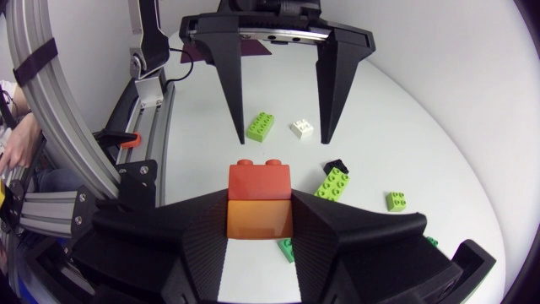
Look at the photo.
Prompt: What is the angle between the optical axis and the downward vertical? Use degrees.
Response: 41

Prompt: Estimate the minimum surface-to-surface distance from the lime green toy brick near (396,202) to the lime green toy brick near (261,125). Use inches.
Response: 10

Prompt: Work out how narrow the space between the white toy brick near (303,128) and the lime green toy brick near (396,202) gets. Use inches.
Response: 7

